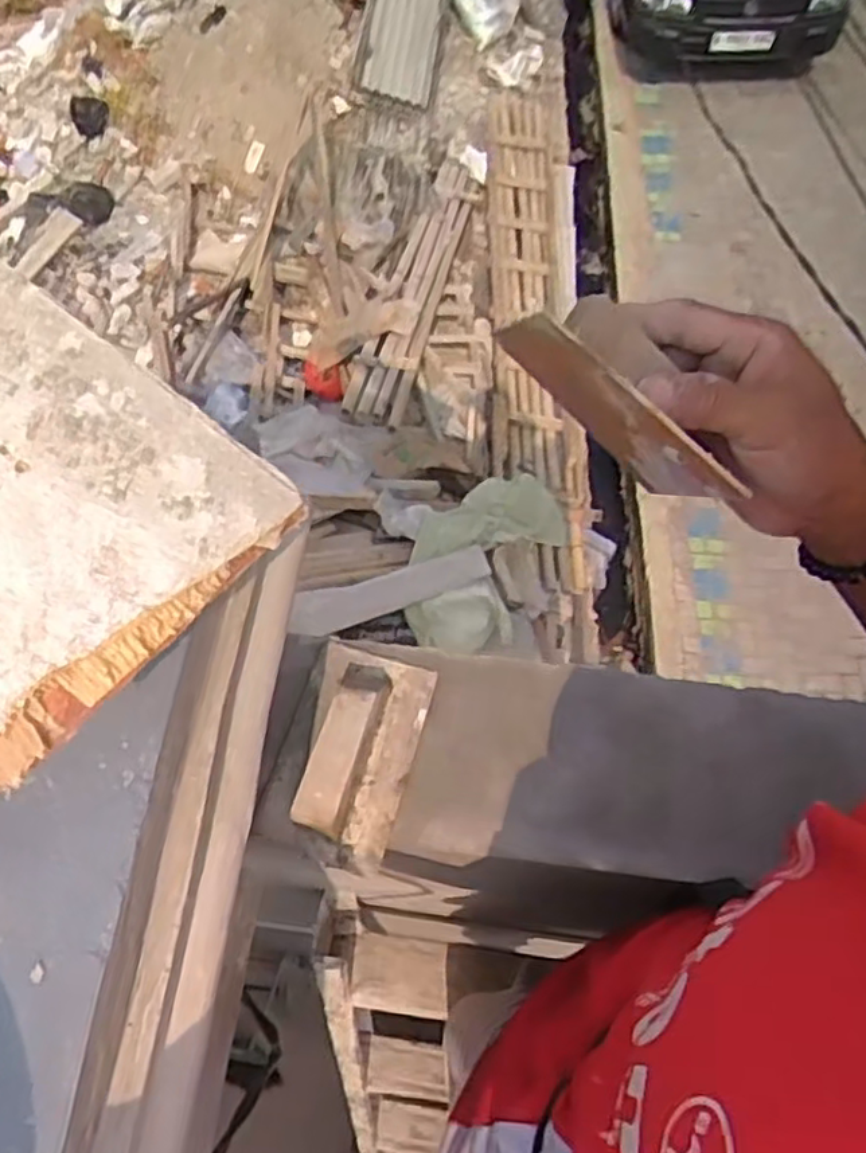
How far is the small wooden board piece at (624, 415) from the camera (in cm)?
37.6
